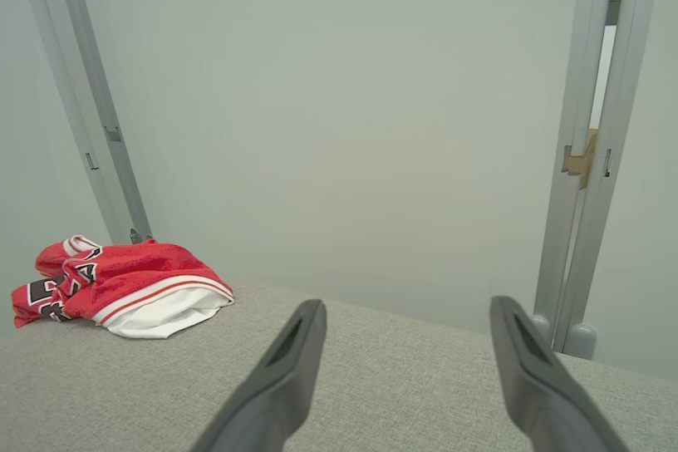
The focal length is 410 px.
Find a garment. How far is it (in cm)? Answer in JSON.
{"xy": [119, 287], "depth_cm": 41.4}
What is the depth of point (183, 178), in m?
0.913
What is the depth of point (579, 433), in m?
0.070
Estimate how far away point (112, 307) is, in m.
0.407
